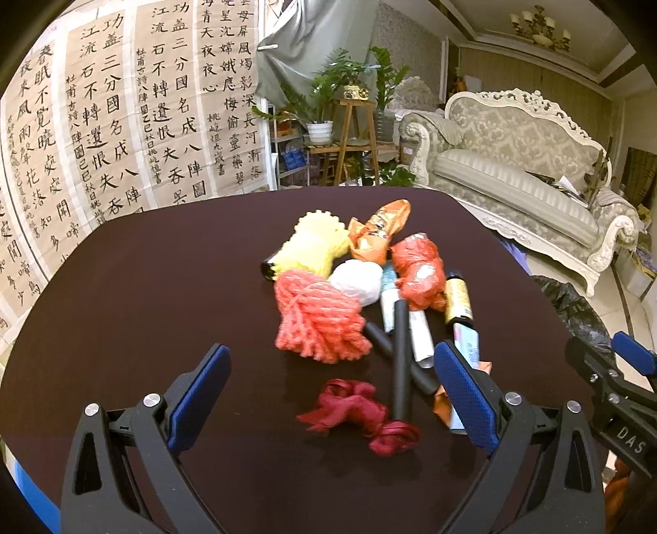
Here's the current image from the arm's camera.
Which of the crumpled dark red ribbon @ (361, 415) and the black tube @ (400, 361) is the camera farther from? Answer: The black tube
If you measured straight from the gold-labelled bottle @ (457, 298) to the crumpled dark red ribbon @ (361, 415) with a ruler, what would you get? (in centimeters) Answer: Approximately 13.1 centimetres
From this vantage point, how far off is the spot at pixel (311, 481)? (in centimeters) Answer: Approximately 11.1 centimetres
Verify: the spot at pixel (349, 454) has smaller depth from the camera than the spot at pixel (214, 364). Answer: No
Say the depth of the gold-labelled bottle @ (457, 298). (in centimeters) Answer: Approximately 19.7 centimetres
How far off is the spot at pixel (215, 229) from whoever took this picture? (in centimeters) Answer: Approximately 32.4 centimetres
